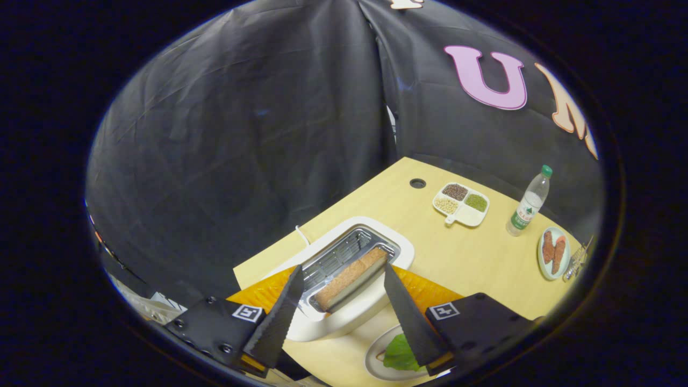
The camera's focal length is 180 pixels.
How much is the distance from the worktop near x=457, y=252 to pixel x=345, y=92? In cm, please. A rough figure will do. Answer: 68 cm.
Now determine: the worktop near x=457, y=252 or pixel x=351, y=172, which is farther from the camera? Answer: Pixel x=351, y=172.
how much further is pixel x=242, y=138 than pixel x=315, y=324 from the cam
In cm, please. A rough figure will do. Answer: 32 cm.
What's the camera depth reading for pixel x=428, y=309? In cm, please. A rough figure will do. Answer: 7 cm.
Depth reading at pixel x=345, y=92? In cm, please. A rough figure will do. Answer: 54 cm.
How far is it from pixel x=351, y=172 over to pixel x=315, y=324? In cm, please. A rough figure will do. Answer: 69 cm.
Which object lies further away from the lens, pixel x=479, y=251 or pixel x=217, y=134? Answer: Pixel x=217, y=134.
